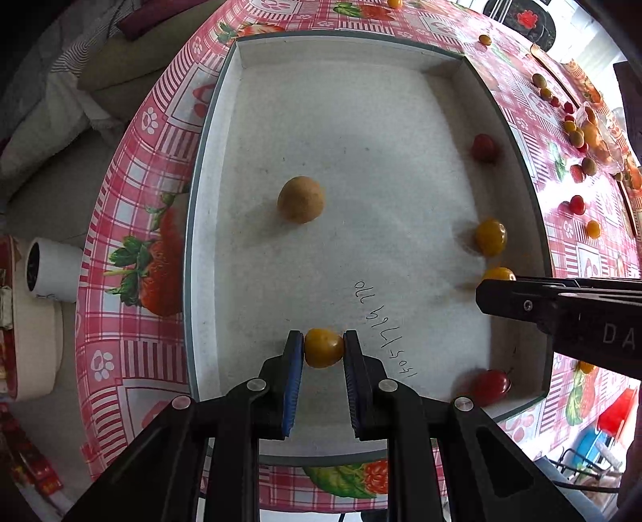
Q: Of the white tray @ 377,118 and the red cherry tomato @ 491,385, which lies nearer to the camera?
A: the red cherry tomato
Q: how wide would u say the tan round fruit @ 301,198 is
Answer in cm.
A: 2.4 cm
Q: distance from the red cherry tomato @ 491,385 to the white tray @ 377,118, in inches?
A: 7.7 in
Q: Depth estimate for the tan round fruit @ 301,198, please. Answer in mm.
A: 118 mm
